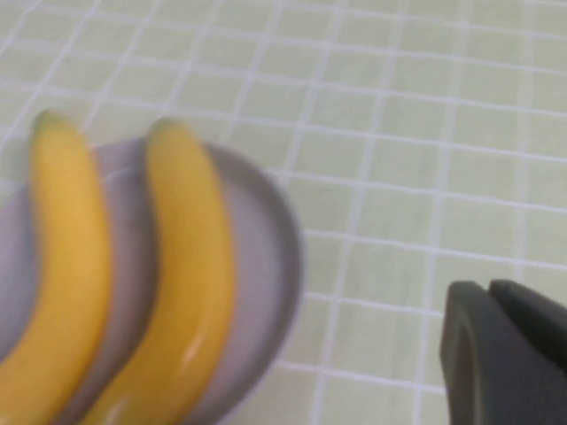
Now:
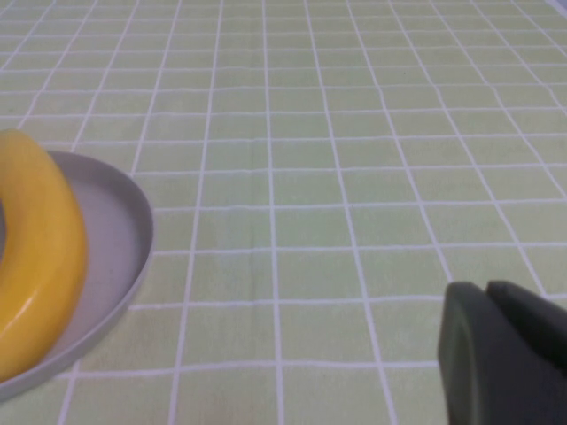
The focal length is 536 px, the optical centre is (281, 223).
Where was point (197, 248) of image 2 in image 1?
[343, 294]
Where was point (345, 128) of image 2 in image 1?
[546, 142]
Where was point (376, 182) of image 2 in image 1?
out of view
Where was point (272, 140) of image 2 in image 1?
[450, 146]
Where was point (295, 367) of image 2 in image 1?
out of view
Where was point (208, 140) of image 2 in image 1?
[375, 134]
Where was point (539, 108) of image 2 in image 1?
out of view
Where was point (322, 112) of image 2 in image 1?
[521, 109]
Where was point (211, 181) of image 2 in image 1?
[370, 199]
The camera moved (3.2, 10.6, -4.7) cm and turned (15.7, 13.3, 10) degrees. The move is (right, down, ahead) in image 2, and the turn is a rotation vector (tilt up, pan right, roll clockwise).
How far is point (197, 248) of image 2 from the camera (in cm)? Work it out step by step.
Match in image 1: (343, 294)
Lens distortion: small
Without the rotation = (343, 294) rotated by (-15.7, -13.3, -10) degrees = (244, 451)
Parallax in y = 451 - 248 = 203 px
Pixels from centre = 451 - 223 = 228 px
Depth = (focal length * move down - pixels from centre * move ahead) / parallax = (536 * 10.6 - 228 * (-4.7)) / 203 = (5681.6 - (-1071.6)) / 203 = 6753.2 / 203 = 33.3 cm
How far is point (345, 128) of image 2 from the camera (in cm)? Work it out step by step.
Match in image 1: (546, 142)
Lens distortion: small
Without the rotation = (546, 142) rotated by (-15.7, -13.3, -10) degrees = (399, 260)
Parallax in y = 260 - 128 = 132 px
Pixels from centre = 260 - 223 = 37 px
Depth = (focal length * move down - pixels from centre * move ahead) / parallax = (536 * 10.6 - 37 * (-4.7)) / 132 = (5681.6 - (-173.9)) / 132 = 5855.5 / 132 = 44.4 cm
